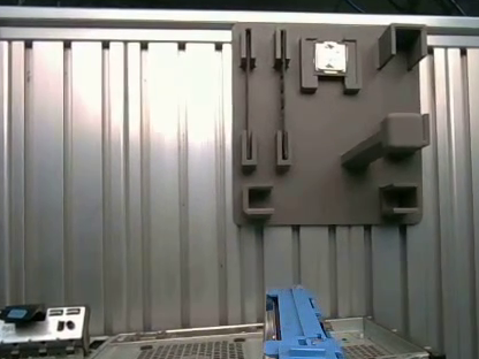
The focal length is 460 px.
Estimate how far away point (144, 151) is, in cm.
48.1
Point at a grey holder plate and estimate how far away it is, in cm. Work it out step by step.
Position in the image: (328, 145)
Endpoints: (330, 224), (332, 26)
Apparent size = sqrt((332 - 330)**2 + (224 - 26)**2) = 198 px
Physical size ~ 21.5 cm
Depth = focal length * physical size / apparent size = 460 * 21.5 / 198 = 49.9 cm
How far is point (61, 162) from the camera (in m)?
0.472
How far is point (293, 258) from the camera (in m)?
0.493
